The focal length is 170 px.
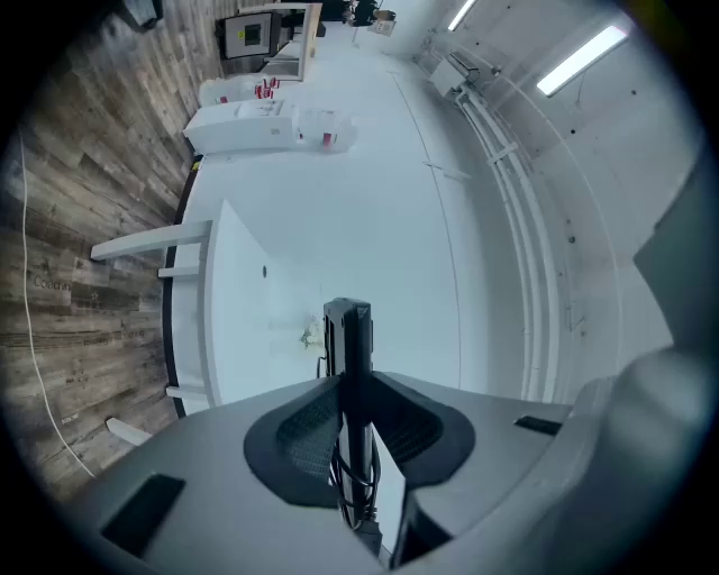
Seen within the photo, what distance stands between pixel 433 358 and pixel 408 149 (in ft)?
6.553

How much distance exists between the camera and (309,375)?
967 millimetres

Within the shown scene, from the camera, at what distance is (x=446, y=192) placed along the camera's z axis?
147.7 cm

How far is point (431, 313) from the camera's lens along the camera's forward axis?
1.251 m

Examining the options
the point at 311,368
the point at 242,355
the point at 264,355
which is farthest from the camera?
the point at 311,368

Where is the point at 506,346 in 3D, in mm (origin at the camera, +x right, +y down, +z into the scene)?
(1650, 662, 1492)

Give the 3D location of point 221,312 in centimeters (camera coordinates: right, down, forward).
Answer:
(-40.9, 7.5, 42.4)

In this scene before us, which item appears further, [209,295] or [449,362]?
[449,362]

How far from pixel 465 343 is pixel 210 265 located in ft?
5.731

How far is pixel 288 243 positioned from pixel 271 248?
113 mm

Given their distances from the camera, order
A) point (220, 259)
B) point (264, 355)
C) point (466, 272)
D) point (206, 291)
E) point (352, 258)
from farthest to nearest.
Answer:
point (466, 272), point (352, 258), point (264, 355), point (220, 259), point (206, 291)

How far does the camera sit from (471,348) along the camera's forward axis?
4.396 ft

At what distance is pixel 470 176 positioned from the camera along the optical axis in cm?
165.8

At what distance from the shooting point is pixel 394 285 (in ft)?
3.908

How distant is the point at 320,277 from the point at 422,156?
5.468 feet

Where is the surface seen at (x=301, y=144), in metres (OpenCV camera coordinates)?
(-0.477, -1.200, 1.126)

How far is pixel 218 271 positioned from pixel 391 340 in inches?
41.55

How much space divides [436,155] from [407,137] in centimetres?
38.6

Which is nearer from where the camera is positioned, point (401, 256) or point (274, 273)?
point (274, 273)

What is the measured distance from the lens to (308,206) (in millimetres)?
1088

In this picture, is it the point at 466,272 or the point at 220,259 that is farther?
the point at 466,272

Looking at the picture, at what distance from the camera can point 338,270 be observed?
1096mm

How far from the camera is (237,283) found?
1.794 feet
